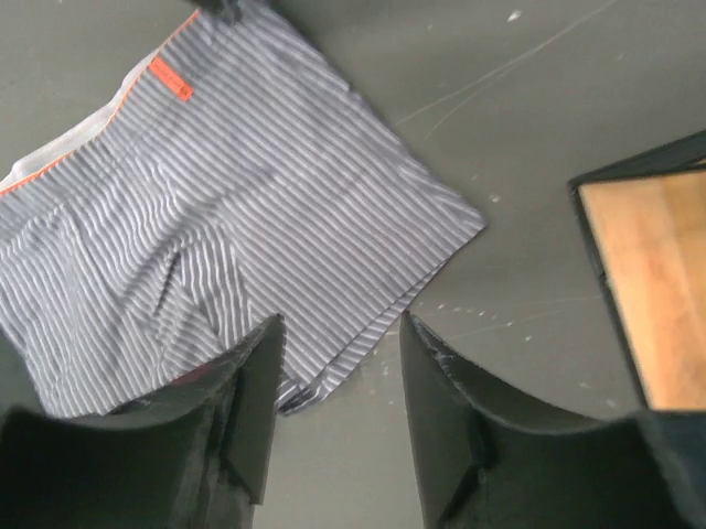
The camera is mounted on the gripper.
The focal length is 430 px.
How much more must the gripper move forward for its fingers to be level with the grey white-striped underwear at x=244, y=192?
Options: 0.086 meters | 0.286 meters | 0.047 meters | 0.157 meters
0.157 meters

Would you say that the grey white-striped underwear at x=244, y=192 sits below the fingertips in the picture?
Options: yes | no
no

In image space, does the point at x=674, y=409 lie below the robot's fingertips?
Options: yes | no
yes

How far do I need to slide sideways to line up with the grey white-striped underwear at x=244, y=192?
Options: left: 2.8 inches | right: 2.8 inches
left: 2.8 inches

